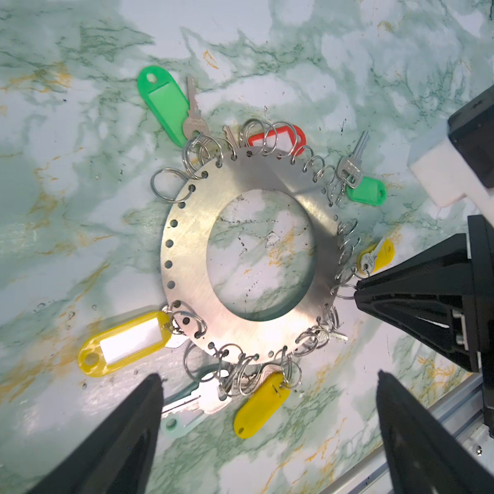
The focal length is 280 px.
If the image were rotated 90 degrees counterclockwise, would the yellow tag at column 269, row 397 be below or above the green tag at column 164, row 98?
A: below
B: above
B: above
To help a person at the camera spot the yellow tag at column 269, row 397, should I tell them it's right or left of the green tag at column 164, row 98?
A: right
B: left
A: right
If a wipe transition reveals the image starting from the left edge, is the gripper revealed before or after the key at column 194, row 126?
A: before
B: after
B: after
